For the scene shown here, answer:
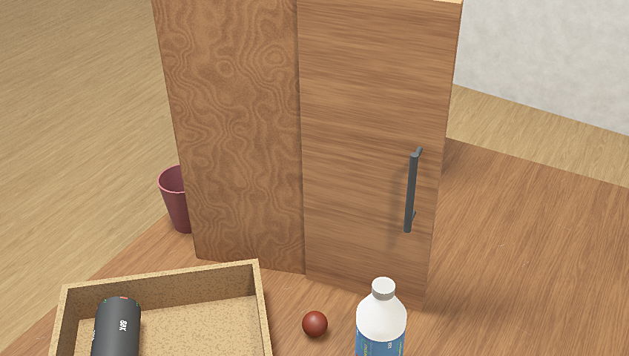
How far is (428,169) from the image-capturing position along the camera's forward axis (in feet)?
2.739

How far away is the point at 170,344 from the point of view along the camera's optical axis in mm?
952

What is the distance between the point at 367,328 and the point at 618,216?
631 mm

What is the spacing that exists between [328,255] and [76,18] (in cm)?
391.3

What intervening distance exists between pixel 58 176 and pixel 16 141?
427mm

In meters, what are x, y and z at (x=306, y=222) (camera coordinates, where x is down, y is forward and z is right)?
(0.069, 0.980, -0.012)

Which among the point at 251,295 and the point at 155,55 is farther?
the point at 155,55

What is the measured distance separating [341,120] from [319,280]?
323 millimetres

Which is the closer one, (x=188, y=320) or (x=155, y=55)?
(x=188, y=320)

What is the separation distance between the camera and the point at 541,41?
3.067 m

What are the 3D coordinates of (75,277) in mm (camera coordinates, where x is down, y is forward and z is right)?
(371, 2331, -889)

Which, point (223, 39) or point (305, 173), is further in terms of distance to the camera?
point (305, 173)

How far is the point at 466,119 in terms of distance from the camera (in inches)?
125.22

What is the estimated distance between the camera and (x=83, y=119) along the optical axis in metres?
3.239

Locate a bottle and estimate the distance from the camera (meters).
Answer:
(380, 322), 0.812 meters

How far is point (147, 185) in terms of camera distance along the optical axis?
2778mm

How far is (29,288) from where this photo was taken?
2292mm

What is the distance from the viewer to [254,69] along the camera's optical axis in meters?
0.852
